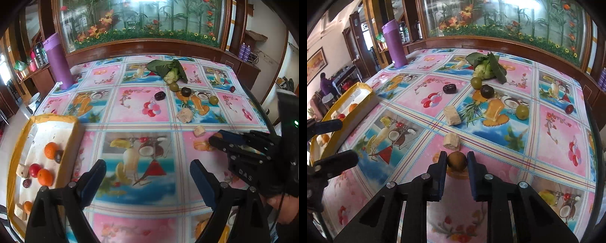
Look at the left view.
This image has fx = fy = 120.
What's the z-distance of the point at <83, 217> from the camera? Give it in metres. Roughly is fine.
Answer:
0.04 m
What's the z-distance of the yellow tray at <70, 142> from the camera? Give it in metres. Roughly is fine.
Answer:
0.16 m
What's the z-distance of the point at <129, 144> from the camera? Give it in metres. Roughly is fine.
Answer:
0.20 m
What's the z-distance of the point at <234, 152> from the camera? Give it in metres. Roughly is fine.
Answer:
0.12 m
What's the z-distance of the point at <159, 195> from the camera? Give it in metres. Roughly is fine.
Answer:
0.15 m
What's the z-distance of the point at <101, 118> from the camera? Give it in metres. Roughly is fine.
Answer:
0.23 m
